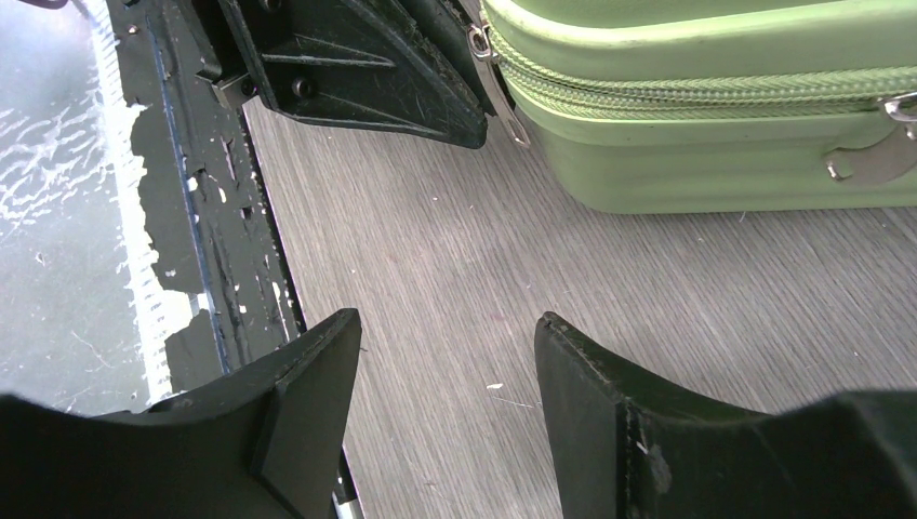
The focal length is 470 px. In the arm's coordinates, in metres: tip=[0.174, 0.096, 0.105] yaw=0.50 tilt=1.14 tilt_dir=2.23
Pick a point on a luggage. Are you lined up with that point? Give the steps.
Luggage: pixel (708, 105)
Going straight down, the gripper lands at: (507, 344)
Gap right in the image ≈ 0.076 m
Gap up in the image ≈ 0.044 m
Image right, in the arm's axes = (cos(yaw), sin(yaw)) = (cos(0.50), sin(0.50)) = (0.878, 0.479)
Image up, in the arm's axes = (-sin(yaw), cos(yaw)) = (-0.479, 0.878)
Move = gap right × image right + gap up × image up = 0.076 × (0.878, 0.479) + 0.044 × (-0.479, 0.878) = (0.046, 0.075) m
New position = tip + move = (0.174, 0.096) + (0.046, 0.075) = (0.220, 0.171) m
Distance to move = √(0.046² + 0.075²) = 0.088 m
Lined up (within 0.02 m)? 0.088 ≥ 0.02, so no
